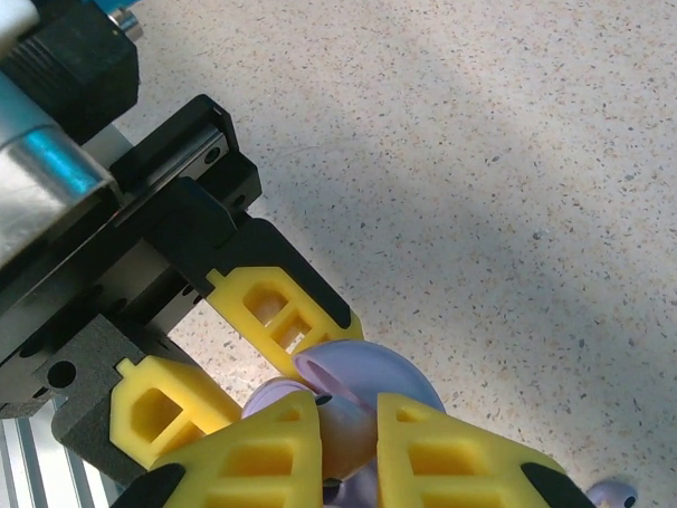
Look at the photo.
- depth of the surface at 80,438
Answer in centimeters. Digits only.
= 10.0
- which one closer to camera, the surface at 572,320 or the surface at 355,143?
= surface at 572,320
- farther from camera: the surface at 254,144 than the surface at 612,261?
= yes
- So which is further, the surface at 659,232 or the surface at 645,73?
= surface at 645,73
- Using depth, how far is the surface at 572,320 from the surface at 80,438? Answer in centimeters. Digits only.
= 25.3
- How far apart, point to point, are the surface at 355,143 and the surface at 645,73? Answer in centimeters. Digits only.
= 21.5
